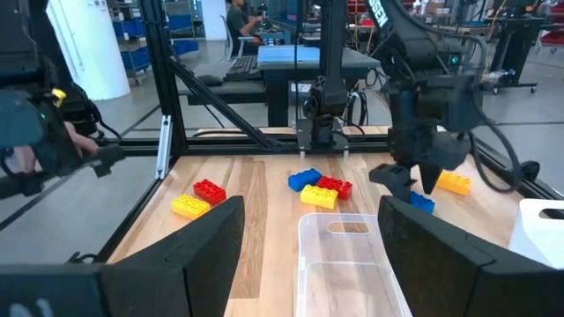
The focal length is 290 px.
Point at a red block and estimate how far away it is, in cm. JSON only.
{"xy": [330, 183], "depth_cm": 56.2}
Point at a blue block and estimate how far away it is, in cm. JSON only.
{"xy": [306, 177], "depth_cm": 58.4}
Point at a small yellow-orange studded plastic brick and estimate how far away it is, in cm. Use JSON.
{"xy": [190, 207], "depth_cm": 50.3}
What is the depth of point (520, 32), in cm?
432.2
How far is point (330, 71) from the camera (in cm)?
62.2
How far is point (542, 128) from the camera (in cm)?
318.1
